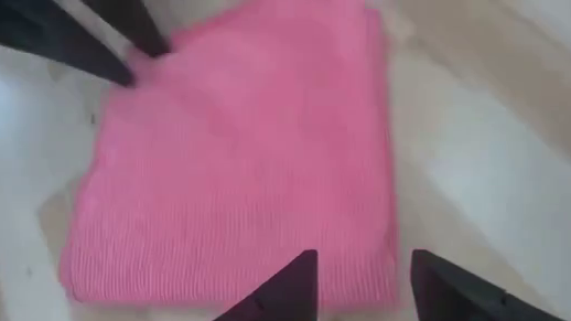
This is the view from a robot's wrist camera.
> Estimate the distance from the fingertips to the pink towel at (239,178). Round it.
Close to 9 centimetres.
